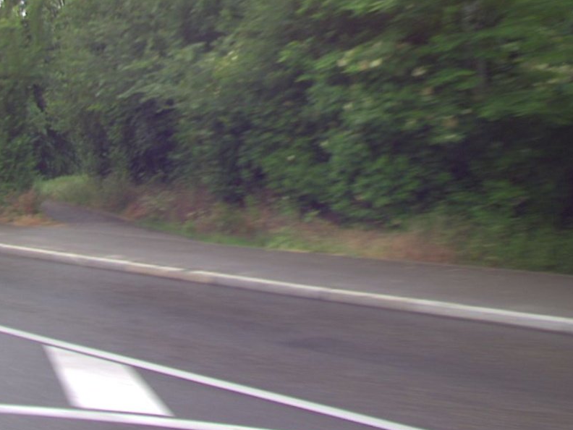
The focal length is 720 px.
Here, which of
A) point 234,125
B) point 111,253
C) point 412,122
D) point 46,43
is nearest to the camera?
point 111,253

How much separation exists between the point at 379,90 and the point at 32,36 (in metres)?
8.79

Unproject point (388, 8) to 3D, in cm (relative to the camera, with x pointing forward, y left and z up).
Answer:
(1283, -173, 348)

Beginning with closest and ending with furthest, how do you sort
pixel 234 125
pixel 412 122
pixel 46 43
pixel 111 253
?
pixel 111 253 < pixel 412 122 < pixel 234 125 < pixel 46 43

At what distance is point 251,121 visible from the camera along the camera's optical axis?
1403 centimetres

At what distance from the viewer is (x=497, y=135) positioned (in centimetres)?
1266

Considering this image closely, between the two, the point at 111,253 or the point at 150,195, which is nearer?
the point at 111,253

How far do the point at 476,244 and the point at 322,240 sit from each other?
2266 millimetres

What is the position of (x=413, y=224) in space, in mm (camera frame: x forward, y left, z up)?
(11868, -1918, -114)

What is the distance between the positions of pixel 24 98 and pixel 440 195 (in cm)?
949

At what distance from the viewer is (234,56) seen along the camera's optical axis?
50.1ft

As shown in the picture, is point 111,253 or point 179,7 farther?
point 179,7

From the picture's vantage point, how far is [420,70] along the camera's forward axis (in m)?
11.8

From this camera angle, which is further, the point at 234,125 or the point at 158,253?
the point at 234,125

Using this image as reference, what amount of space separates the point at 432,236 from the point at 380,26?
4461mm

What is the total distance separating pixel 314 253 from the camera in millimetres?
11505

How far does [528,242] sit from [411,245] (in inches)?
67.4

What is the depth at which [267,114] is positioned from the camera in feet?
45.0

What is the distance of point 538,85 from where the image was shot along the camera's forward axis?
1264 centimetres

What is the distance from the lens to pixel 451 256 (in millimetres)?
11358

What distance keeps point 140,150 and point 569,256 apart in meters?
12.1

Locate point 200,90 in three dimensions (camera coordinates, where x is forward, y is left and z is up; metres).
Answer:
(13.63, 1.62, 2.29)

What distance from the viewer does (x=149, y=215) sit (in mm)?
17512
